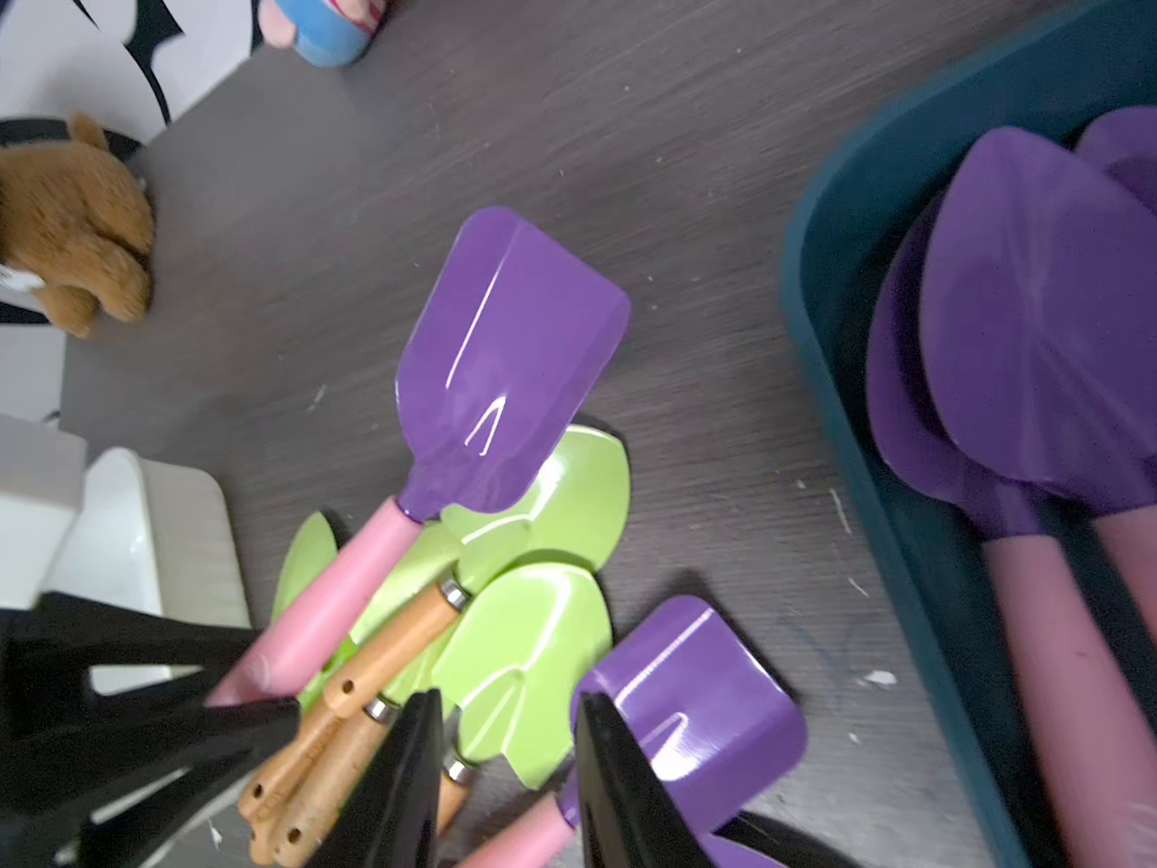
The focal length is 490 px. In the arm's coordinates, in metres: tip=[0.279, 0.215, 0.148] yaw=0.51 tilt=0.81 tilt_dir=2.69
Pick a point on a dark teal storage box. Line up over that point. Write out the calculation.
Dark teal storage box: at (825, 377)
Going straight down, the gripper lands at: (673, 621)
Error right in the picture ≈ 0.058 m
Error up in the picture ≈ 0.074 m
Picture right, in the arm's axes = (cos(yaw), sin(yaw)) = (cos(0.51), sin(0.51)) = (0.873, 0.488)
Picture up, in the arm's axes = (-sin(yaw), cos(yaw)) = (-0.488, 0.873)
Move = error right × picture right + error up × picture up = 0.058 × (0.873, 0.488) + 0.074 × (-0.488, 0.873) = (0.015, 0.093) m
Target = tip + move = (0.279, 0.215) + (0.015, 0.093) = (0.294, 0.308) m
Length of the move = √(0.015² + 0.093²) = 0.094 m
Lined up to begin with (within 0.02 m)? 0.094 ≥ 0.02, so no
